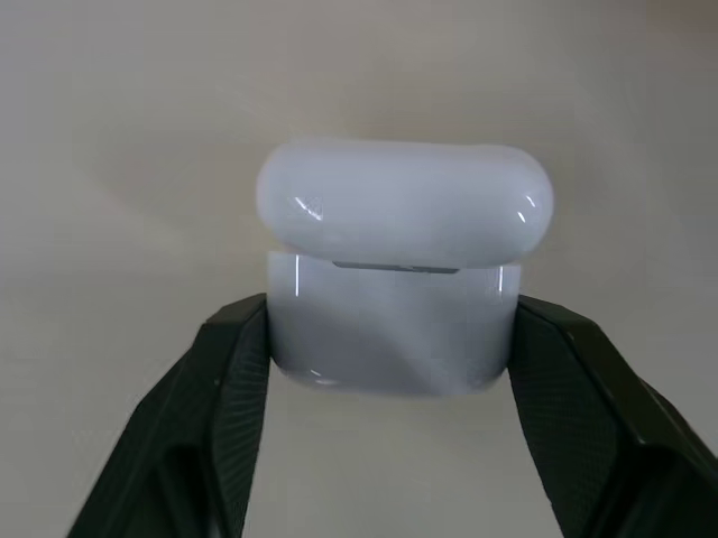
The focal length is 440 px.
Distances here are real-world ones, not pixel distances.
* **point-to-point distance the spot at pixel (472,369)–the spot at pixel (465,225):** 29 mm
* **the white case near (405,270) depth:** 79 mm
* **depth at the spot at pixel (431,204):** 70 mm
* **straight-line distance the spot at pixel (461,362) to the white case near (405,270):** 21 mm
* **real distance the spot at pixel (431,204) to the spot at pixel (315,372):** 39 mm
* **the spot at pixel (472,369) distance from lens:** 84 mm
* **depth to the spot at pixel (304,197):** 72 mm
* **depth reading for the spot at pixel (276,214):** 75 mm
